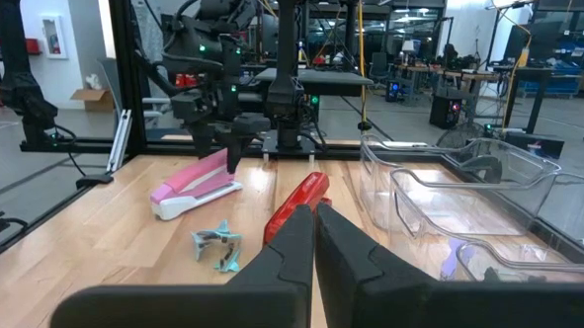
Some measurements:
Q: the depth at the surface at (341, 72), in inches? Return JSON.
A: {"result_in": 60.4}
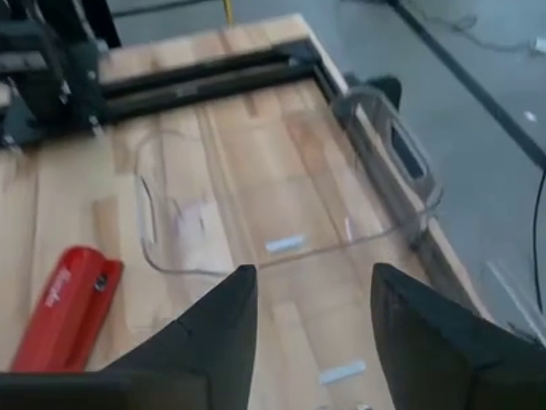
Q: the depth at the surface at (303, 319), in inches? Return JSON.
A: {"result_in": 16.0}
